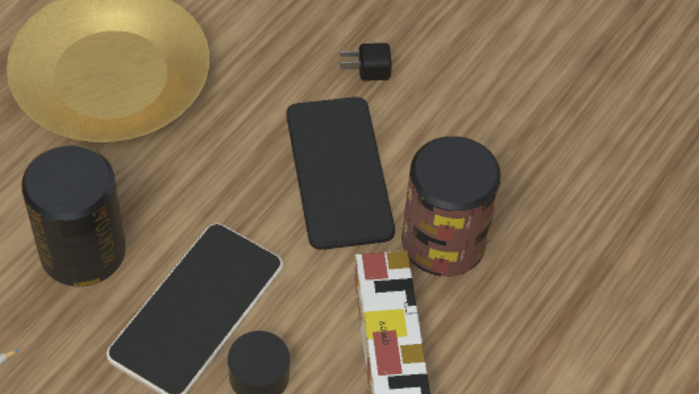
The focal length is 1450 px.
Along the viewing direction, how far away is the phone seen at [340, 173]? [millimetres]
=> 1297 mm
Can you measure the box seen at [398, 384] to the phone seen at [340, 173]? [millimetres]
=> 229 mm
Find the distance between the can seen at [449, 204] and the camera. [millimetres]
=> 1160 mm
